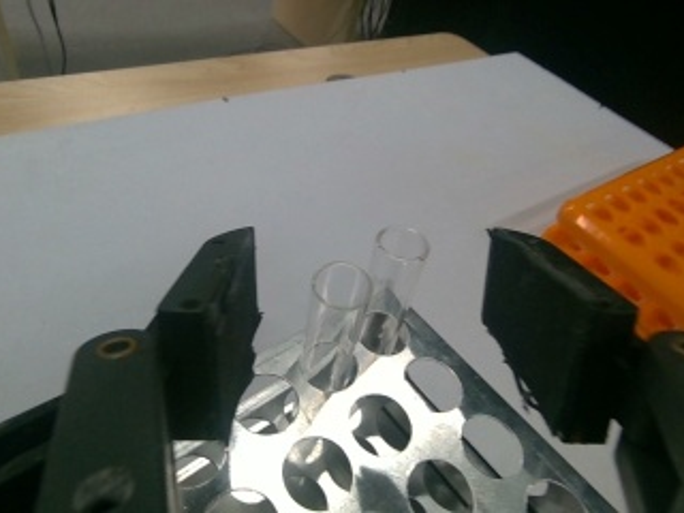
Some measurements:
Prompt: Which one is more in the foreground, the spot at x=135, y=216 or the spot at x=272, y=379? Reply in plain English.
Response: From the camera's viewpoint, the closer of the spot at x=135, y=216 and the spot at x=272, y=379 is the spot at x=272, y=379.

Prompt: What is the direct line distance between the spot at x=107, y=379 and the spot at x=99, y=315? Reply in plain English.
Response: The distance separating the spot at x=107, y=379 and the spot at x=99, y=315 is roughly 175 mm.

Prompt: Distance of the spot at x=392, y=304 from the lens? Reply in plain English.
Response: The spot at x=392, y=304 has a depth from the camera of 141 mm.

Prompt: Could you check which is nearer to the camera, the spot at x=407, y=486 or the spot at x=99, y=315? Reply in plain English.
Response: Of the spot at x=99, y=315 and the spot at x=407, y=486, the one nearer the lens is the spot at x=407, y=486.

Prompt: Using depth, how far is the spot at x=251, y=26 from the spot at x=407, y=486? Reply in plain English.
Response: A straight line from the spot at x=251, y=26 to the spot at x=407, y=486 would be 2206 mm long.

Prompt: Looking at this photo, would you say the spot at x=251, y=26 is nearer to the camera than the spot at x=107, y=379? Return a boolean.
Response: False

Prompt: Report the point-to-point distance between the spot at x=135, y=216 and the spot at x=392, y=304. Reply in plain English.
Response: The direct distance between the spot at x=135, y=216 and the spot at x=392, y=304 works out to 184 mm.

